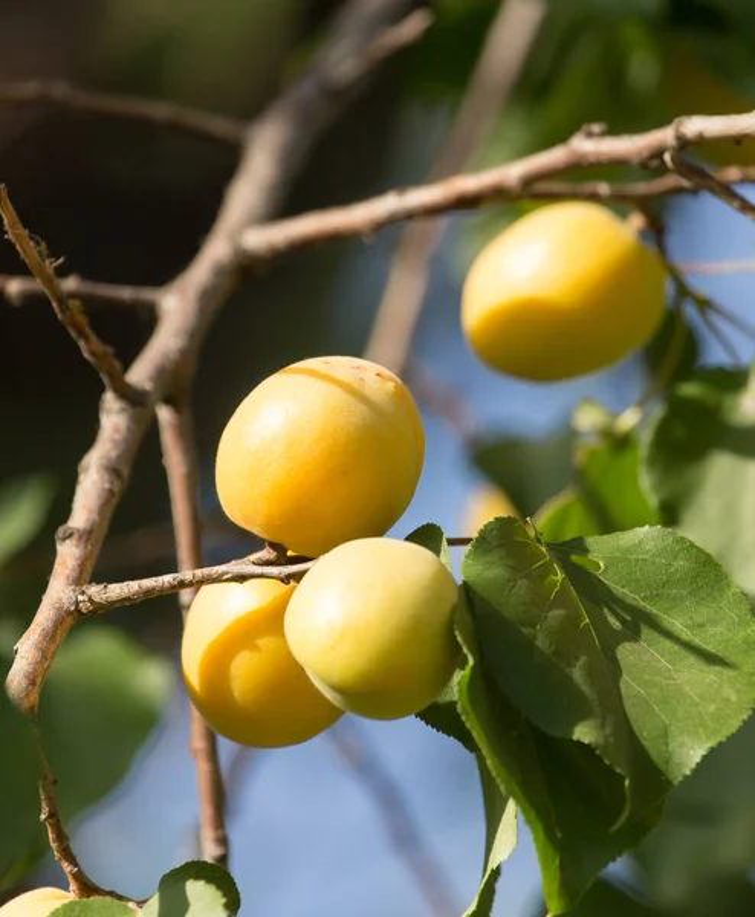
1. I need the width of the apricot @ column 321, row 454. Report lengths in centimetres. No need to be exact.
roughly 4 centimetres
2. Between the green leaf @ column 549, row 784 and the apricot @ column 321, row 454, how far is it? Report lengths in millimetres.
Approximately 77 millimetres.
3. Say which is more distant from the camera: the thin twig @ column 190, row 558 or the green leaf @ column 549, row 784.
the thin twig
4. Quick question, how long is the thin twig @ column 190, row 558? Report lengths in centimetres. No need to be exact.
It's 11 centimetres long.
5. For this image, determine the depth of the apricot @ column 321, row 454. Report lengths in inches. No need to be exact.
The apricot @ column 321, row 454 sits about 14 inches away.
